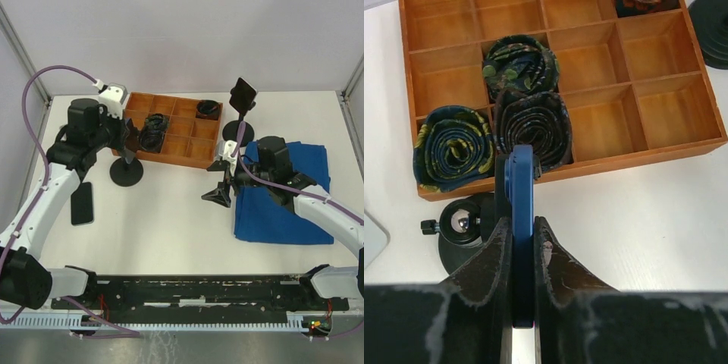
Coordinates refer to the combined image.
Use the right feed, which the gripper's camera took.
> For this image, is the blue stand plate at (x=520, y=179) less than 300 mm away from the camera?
yes
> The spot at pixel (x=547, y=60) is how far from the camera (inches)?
about 14 in
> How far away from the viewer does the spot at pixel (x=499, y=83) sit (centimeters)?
about 35 cm
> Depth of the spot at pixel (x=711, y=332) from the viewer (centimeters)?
about 3 cm
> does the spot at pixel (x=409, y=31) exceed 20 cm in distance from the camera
yes
